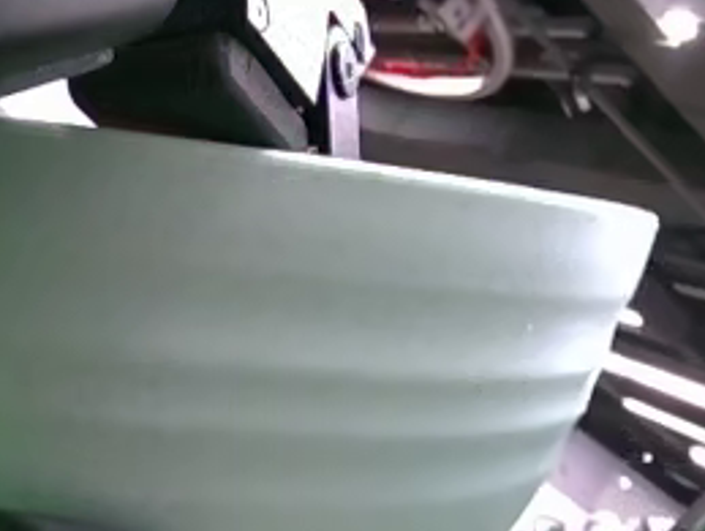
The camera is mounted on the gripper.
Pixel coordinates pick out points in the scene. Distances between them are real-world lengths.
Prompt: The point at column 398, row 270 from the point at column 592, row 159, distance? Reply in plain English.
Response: As the crow flies, the point at column 398, row 270 to the point at column 592, row 159 is 5.51 m.

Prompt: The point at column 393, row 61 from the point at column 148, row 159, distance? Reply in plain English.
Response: As the crow flies, the point at column 393, row 61 to the point at column 148, row 159 is 5.51 m.

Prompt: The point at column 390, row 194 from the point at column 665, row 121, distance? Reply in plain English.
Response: As the crow flies, the point at column 390, row 194 to the point at column 665, row 121 is 5.21 m.

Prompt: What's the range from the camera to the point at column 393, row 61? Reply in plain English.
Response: The distance from the camera to the point at column 393, row 61 comes out to 5.51 m.

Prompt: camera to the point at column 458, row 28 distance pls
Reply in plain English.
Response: The distance from the camera to the point at column 458, row 28 comes out to 4.85 m.

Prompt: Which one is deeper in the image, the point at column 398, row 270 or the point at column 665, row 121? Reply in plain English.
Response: Comparing the point at column 398, row 270 and the point at column 665, row 121, the more distant object is the point at column 665, row 121.

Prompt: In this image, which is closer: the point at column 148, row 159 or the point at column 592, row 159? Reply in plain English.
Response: Of the point at column 148, row 159 and the point at column 592, row 159, nearest the camera position is the point at column 148, row 159.

